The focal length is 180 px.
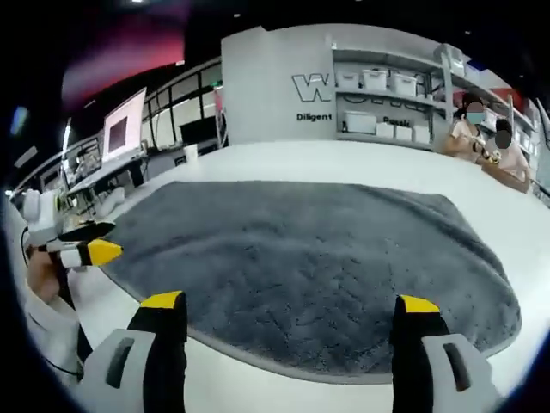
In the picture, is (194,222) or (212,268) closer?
(212,268)

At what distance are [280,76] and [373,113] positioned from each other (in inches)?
58.61

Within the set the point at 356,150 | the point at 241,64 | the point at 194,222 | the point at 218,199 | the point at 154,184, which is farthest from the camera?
the point at 241,64

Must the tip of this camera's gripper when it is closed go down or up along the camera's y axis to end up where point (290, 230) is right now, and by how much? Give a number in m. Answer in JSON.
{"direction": "up", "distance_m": 0.036}

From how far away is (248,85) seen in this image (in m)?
2.295

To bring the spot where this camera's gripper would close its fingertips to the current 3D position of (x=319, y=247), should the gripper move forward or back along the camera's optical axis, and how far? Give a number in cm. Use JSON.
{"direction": "forward", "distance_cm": 6.7}

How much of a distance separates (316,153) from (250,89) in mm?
2490

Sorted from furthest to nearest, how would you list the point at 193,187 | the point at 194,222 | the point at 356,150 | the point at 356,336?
the point at 356,150
the point at 193,187
the point at 194,222
the point at 356,336

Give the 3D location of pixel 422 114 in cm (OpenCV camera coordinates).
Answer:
(205.8, -149.2, 183.7)

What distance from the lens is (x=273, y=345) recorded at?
4.06 inches

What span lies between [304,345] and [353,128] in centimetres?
240.4

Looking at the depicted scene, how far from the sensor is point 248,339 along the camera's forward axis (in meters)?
0.108

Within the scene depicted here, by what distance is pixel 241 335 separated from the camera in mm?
111

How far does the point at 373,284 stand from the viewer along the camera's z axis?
0.141 metres

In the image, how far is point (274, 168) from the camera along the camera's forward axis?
0.497 metres

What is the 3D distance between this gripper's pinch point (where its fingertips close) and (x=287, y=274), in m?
0.037

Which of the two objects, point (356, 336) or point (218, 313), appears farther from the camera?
point (218, 313)

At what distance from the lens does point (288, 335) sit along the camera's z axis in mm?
109

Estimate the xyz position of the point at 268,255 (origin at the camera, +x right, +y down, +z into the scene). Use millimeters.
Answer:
(-18, 43, 190)

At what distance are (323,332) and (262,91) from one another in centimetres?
301.6

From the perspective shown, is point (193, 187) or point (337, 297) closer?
point (337, 297)

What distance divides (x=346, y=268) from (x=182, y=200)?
0.342 meters

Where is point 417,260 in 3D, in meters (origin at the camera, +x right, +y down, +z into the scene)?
(0.143, 0.050, 0.155)

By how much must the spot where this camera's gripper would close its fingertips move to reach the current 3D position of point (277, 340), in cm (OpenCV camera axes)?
(-1.7, 3.4, -2.1)

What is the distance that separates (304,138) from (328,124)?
439 millimetres

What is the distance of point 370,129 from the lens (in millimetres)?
1959

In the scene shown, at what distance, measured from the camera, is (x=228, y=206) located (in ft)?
0.996
